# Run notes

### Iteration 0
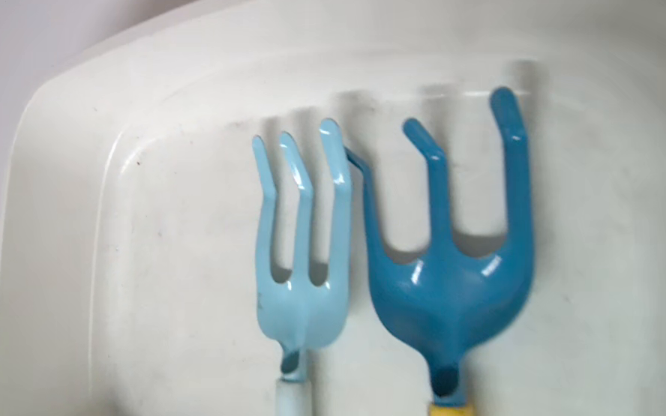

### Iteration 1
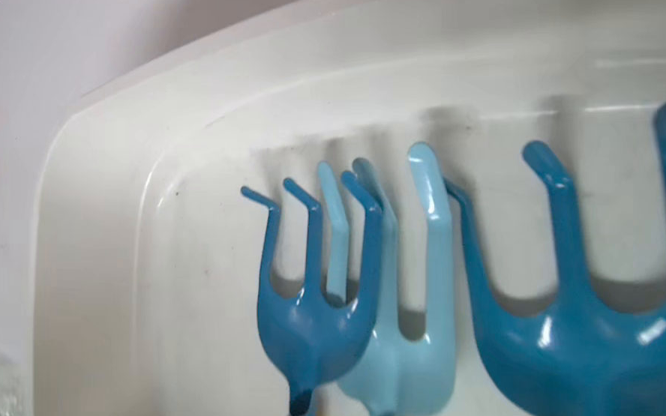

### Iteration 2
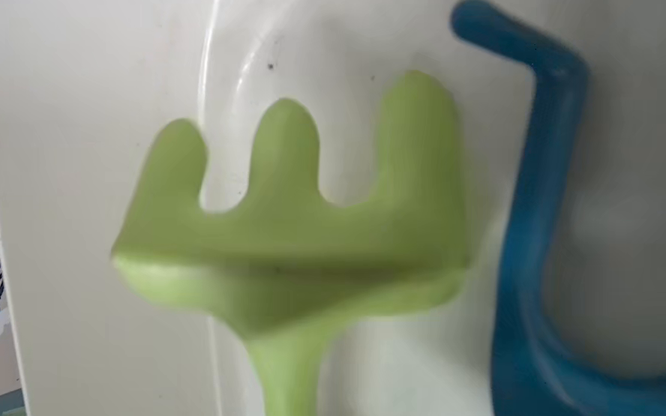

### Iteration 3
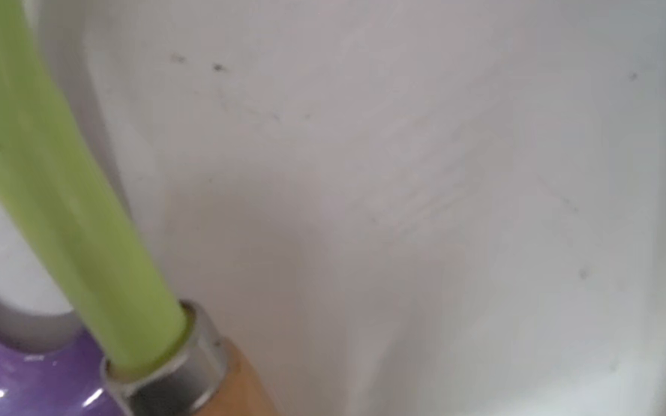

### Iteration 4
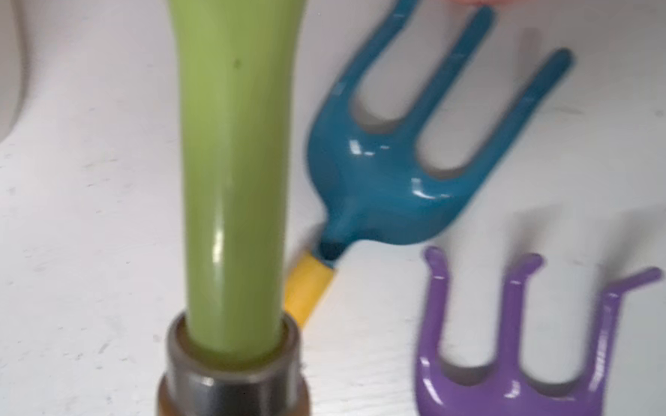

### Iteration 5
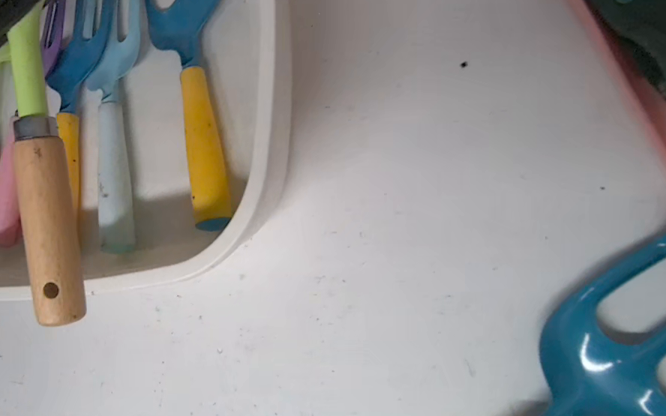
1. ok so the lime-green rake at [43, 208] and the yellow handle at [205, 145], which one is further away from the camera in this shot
The yellow handle
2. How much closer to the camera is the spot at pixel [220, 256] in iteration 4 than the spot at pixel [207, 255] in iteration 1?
9.4 in
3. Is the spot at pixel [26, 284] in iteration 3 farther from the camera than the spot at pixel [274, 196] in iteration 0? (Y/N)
N
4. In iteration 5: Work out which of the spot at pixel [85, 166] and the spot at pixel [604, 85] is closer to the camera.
The spot at pixel [604, 85]
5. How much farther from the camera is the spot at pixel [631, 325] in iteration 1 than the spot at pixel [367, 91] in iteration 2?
2.2 in
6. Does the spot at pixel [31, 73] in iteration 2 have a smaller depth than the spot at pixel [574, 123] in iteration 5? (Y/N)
Y
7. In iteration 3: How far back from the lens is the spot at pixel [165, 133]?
Around 3.3 in
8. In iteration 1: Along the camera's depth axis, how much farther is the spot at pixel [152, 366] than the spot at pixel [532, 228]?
Around 4.3 in
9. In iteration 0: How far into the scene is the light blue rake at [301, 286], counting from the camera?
Around 10.1 in
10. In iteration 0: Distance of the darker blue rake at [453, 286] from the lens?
Around 8.7 in
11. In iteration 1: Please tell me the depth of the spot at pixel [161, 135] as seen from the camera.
Around 10.8 in
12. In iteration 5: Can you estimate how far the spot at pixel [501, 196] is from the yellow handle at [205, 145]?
Around 6.7 in
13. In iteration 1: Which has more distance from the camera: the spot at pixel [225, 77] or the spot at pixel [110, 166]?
The spot at pixel [110, 166]
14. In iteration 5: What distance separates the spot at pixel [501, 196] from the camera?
Around 11.3 in
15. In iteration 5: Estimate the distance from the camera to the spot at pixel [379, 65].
Around 12.2 in
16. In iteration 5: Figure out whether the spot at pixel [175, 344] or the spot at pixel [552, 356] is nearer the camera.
The spot at pixel [552, 356]
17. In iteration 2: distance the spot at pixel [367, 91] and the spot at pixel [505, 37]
Around 1.4 in
